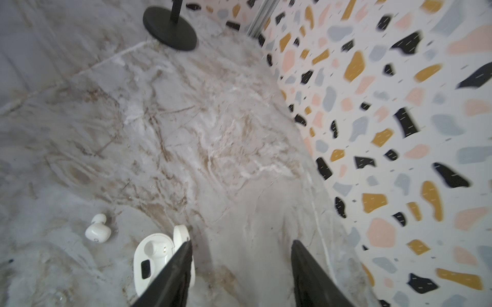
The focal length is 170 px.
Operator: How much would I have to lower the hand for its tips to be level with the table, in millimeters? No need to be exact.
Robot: 158
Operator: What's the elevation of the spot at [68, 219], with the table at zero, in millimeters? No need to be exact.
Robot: 0
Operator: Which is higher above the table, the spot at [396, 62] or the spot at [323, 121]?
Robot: spot at [396, 62]
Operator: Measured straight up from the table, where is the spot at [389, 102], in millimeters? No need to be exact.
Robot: 192
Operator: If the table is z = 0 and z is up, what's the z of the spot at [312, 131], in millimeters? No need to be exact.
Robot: 18
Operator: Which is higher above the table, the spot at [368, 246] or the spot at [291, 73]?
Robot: spot at [291, 73]
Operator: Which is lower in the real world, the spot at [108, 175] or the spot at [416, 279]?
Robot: spot at [108, 175]
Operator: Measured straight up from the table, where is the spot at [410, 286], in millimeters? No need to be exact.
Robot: 56
